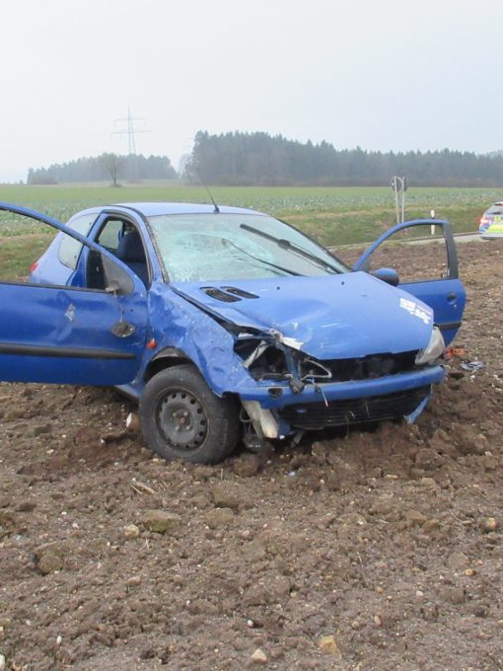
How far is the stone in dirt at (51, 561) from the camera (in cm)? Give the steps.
Endpoints: (48, 544), (48, 574)
Real size ≈ 14.1 cm
Size in pixels = 574 − 544 = 30 px
Focal length ≈ 810 px
Depth = focal length × real size / size in pixels = 810 × 14.1 / 30 = 380.7 cm
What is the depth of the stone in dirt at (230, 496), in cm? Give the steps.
Endpoints: (211, 496), (243, 496)
Real size ≈ 17.3 cm
Size in pixels = 243 − 211 = 32 px
Depth = focal length × real size / size in pixels = 810 × 17.3 / 32 = 437.9 cm
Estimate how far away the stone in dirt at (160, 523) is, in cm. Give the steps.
Endpoints: (142, 517), (180, 525)
Real size ≈ 19.8 cm
Size in pixels = √((180 − 142)² + (525 − 517)²) = 39 px
Depth = focal length × real size / size in pixels = 810 × 19.8 / 39 = 411.2 cm
